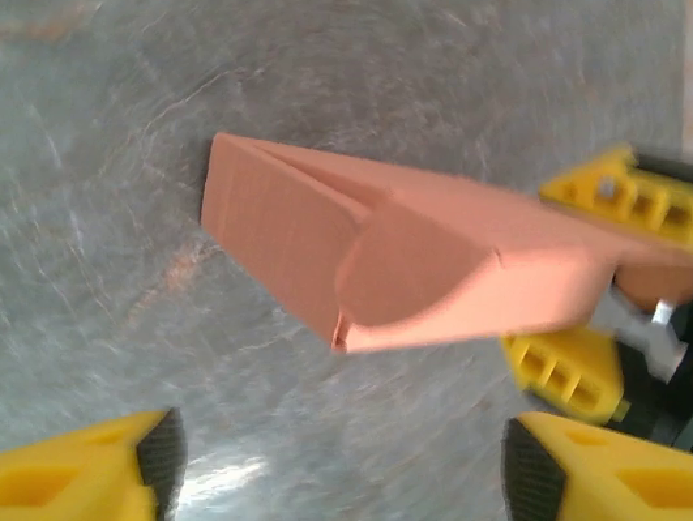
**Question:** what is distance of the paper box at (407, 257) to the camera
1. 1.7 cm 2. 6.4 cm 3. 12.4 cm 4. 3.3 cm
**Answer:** 3.

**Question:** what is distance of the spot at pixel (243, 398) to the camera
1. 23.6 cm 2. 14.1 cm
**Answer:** 1.

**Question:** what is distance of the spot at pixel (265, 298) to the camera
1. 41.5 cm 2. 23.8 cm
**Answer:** 2.

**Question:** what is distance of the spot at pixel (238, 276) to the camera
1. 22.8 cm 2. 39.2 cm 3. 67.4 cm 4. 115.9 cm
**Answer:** 1.

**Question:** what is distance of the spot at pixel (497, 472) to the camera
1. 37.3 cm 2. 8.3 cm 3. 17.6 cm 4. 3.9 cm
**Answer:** 1.

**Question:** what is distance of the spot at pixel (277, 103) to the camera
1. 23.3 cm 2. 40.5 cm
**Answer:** 1.

